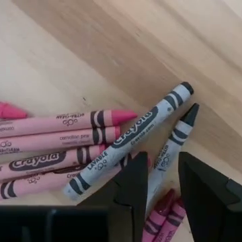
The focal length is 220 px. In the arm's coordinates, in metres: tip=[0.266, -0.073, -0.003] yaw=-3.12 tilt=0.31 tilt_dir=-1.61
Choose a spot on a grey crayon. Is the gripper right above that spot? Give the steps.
Grey crayon: pixel (167, 156)
Spot straight below the gripper: (164, 157)
Offset right in the image ≈ 0.002 m
Offset up in the image ≈ 0.001 m
Image right, in the arm's axes = (cos(yaw), sin(yaw)) = (cos(-3.12), sin(-3.12)) = (-1.000, -0.022)
Image up, in the arm's axes = (-sin(yaw), cos(yaw)) = (0.022, -1.000)
Move = offset right × image right + offset up × image up = 0.002 × (-1.000, -0.022) + 0.001 × (0.022, -1.000) = (-0.002, -0.001) m
Goal = tip + move = (0.266, -0.073) + (-0.002, -0.001) = (0.264, -0.074) m
Length of the move = √((-0.002)² + (-0.001)²) = 0.002 m
Lined up (within 0.02 m)? 0.002 < 0.02, so yes
